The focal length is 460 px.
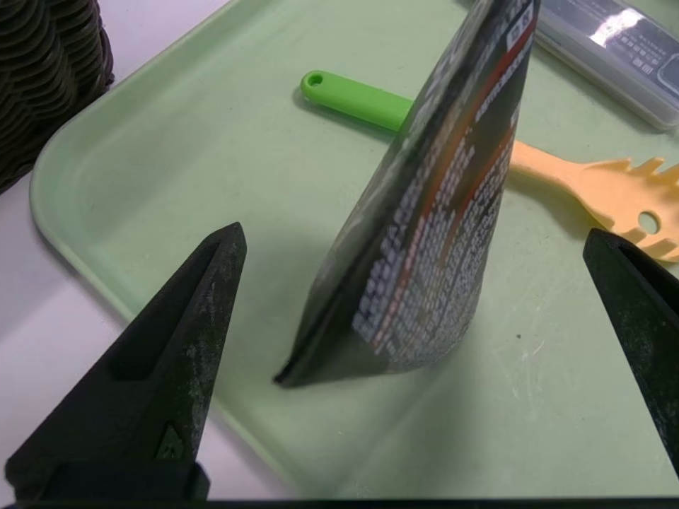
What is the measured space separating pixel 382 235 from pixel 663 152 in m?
0.18

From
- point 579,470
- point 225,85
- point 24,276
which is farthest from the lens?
point 225,85

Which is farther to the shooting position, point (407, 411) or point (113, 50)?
point (113, 50)

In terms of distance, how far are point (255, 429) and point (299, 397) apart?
0.058 feet

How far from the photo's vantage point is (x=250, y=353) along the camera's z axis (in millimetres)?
165

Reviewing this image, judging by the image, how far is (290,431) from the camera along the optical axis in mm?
156

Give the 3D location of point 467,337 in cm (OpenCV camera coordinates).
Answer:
(4.7, 3.0, 16.2)

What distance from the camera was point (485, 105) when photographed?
70 mm

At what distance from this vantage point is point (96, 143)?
193 mm

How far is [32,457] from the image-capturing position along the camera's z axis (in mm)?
64

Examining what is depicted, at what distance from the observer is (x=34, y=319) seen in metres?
0.18

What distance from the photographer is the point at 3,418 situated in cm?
16.5

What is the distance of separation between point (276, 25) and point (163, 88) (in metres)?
0.06

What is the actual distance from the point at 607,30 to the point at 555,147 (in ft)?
0.18

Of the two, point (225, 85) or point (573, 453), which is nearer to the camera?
point (573, 453)

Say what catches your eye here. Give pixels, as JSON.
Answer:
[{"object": "pouch", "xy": [423, 234]}]

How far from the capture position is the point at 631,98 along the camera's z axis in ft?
0.60

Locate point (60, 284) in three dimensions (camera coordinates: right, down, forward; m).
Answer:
(-0.104, 0.011, 0.180)
